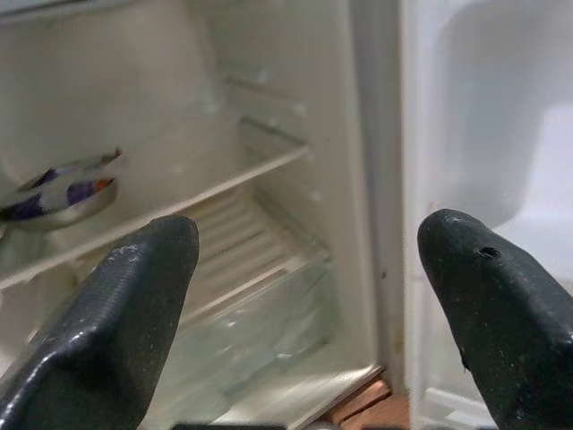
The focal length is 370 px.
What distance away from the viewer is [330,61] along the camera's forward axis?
354 mm

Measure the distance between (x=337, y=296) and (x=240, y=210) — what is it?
23.4 cm

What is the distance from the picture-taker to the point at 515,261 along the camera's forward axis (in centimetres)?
6.9

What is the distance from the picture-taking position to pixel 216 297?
51.8 centimetres

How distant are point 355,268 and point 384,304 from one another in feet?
0.210

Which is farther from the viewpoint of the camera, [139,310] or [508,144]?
[508,144]

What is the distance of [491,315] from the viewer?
0.231 feet

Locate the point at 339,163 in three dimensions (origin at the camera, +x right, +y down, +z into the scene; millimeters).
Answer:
(59, -63, 425)

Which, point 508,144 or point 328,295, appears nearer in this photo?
point 508,144

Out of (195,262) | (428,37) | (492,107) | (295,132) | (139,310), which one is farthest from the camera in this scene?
(295,132)

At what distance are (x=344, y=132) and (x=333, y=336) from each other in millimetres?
441

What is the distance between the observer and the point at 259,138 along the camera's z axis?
1.881 feet

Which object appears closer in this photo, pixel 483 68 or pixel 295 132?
pixel 483 68

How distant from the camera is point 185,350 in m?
0.510

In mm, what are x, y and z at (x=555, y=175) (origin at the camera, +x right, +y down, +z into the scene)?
(217, -34, 292)

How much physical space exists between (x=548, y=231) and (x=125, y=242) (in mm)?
346

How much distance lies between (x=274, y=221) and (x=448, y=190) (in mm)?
362

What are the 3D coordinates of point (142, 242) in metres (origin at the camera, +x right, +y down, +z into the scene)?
(-0.031, 0.005, 0.076)

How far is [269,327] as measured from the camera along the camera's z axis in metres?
0.590

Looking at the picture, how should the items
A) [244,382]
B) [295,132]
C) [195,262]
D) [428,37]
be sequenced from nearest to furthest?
[195,262], [428,37], [295,132], [244,382]

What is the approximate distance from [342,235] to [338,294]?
5.77 inches

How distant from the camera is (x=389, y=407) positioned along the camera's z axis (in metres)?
0.640

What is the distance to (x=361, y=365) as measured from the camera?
649 millimetres
